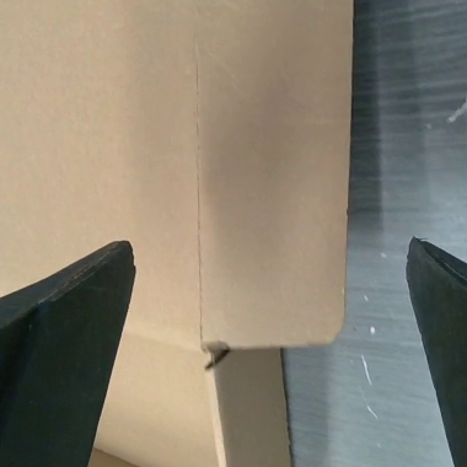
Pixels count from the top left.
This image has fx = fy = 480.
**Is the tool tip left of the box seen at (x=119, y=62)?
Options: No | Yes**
No

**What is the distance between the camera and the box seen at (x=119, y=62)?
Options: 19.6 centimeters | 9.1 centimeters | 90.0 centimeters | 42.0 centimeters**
19.6 centimeters

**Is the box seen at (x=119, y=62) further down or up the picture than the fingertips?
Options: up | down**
up

